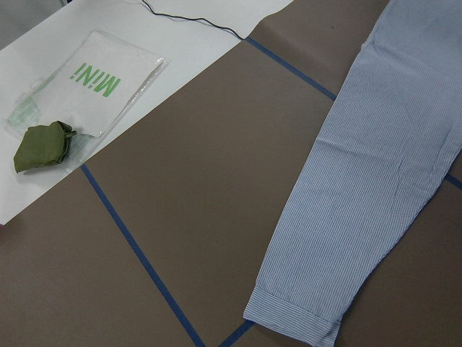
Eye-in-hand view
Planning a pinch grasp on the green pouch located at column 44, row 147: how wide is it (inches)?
4.9 in
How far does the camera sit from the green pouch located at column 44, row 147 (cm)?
74.3 cm
